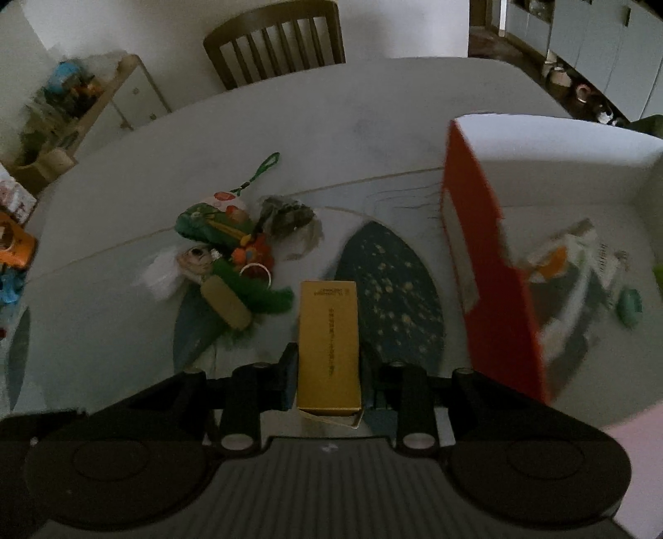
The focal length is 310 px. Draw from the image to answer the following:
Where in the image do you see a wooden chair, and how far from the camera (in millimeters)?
(277, 37), 789 millimeters

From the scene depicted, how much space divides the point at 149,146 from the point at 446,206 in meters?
0.48

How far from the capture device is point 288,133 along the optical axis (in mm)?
363

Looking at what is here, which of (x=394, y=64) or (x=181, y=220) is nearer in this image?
(x=181, y=220)

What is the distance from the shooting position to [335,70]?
420mm

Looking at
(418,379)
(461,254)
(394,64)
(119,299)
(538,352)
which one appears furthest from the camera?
(394,64)

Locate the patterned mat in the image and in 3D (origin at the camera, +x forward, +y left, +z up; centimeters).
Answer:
(390, 290), at (24.4, -4.8, -1.0)

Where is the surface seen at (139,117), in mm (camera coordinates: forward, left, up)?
(799, 649, 543)

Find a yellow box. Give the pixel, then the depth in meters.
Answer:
(328, 345), 0.125 meters

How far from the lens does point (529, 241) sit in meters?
0.24

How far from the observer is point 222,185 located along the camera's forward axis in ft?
1.13

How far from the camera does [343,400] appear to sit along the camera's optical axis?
0.11m

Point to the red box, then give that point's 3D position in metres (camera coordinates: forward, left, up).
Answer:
[488,290], at (0.166, -0.093, -0.008)

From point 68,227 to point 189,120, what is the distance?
28.9 cm

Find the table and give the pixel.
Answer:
[373,108]

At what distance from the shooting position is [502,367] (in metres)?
0.15

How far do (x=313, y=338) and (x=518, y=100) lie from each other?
445 mm

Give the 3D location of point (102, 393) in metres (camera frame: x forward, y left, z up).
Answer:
(0.241, 0.237, -0.120)

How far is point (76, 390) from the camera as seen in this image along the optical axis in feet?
0.81

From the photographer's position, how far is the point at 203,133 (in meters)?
0.41

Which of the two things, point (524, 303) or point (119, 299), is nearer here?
point (524, 303)

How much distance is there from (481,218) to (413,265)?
9.1 cm
